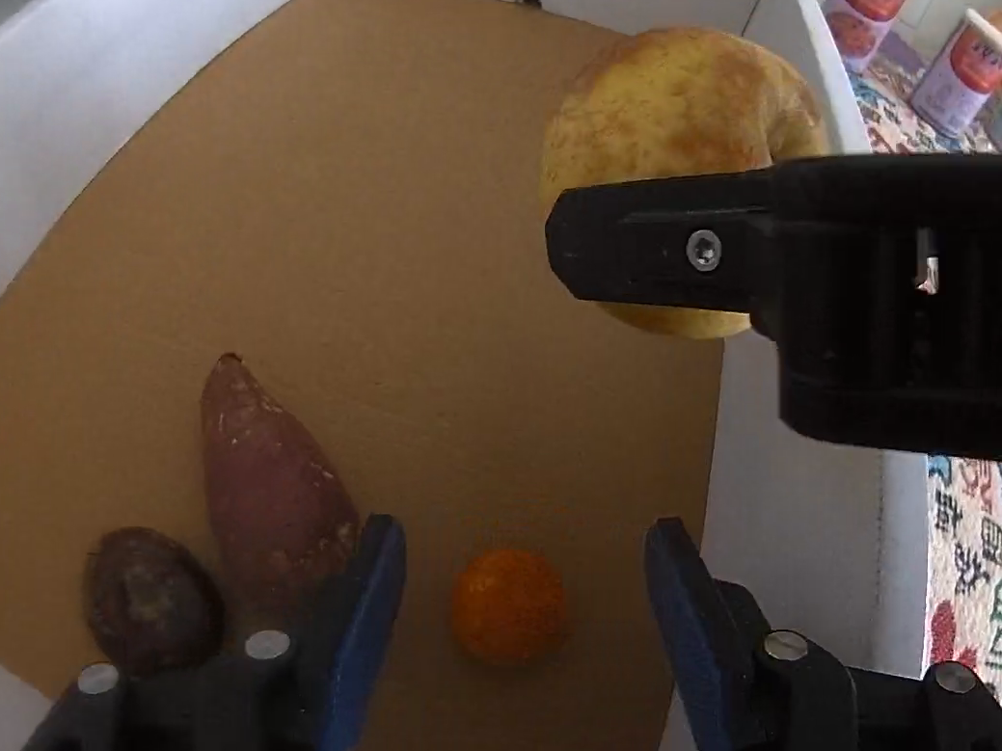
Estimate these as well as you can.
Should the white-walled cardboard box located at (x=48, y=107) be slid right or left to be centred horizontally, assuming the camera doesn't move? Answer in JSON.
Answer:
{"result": "right"}
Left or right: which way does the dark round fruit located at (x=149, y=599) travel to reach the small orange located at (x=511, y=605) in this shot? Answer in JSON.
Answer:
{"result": "right"}
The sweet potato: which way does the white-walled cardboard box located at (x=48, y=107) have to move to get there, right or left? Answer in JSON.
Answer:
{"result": "right"}
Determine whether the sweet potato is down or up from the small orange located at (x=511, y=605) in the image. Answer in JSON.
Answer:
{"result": "up"}
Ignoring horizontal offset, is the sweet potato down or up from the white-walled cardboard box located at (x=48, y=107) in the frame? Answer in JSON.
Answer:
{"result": "down"}
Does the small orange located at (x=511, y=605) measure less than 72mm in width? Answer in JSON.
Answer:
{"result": true}
